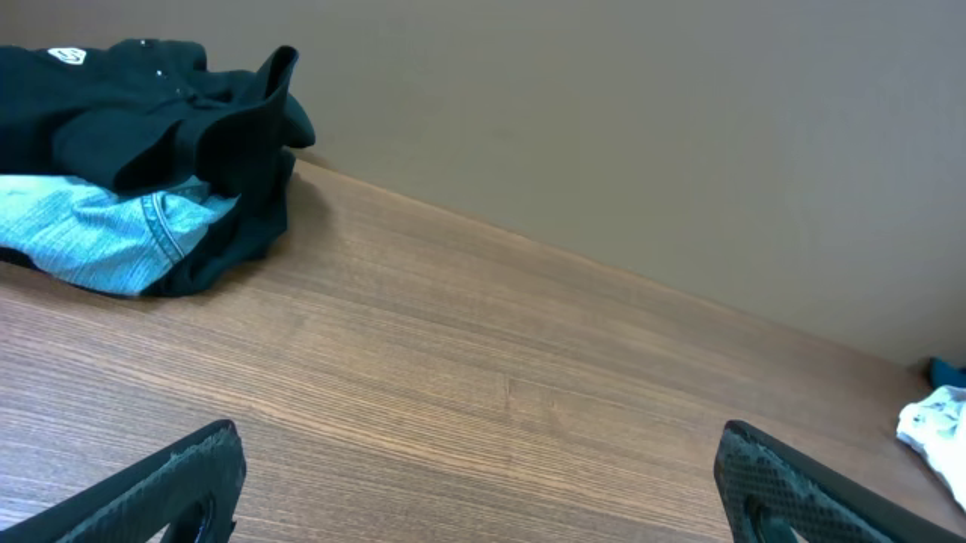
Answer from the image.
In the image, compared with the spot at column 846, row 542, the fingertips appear higher.
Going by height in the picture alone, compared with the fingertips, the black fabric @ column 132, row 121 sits higher.
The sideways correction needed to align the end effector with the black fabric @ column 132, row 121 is 24.0 cm left.
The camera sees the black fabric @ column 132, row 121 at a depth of 33.0 cm.
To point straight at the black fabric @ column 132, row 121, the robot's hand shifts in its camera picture up.
